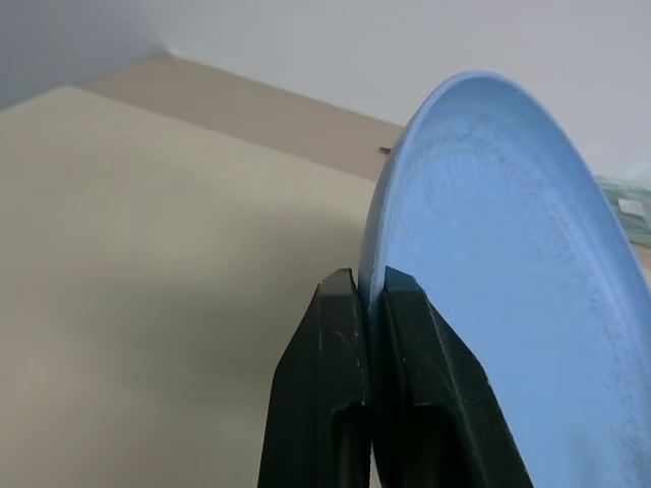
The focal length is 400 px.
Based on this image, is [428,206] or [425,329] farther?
[428,206]

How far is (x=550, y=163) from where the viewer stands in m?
0.21

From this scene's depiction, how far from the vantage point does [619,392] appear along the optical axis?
190mm

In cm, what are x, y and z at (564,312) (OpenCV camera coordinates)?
(11.4, 3.2, 19.0)

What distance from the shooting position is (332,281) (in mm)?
82

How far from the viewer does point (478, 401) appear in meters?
0.06

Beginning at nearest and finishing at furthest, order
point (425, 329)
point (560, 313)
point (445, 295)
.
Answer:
point (425, 329), point (445, 295), point (560, 313)

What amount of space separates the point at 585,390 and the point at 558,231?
7.9cm

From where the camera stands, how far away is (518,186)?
7.46 inches

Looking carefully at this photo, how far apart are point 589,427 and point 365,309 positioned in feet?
0.51

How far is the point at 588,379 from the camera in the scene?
0.601ft

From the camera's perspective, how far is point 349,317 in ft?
0.23

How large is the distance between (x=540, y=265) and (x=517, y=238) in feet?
0.07

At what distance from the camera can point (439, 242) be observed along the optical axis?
5.36 inches

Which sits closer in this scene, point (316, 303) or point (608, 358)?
point (316, 303)

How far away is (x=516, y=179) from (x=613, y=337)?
0.10 m

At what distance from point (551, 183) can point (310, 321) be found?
0.624ft

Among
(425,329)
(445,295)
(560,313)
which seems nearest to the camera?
(425,329)

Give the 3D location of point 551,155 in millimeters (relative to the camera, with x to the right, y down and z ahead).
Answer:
(117, -47, 206)

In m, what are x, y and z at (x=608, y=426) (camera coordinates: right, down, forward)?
(0.127, 0.081, 0.178)

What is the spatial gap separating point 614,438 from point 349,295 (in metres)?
0.18

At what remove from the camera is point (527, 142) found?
194 mm
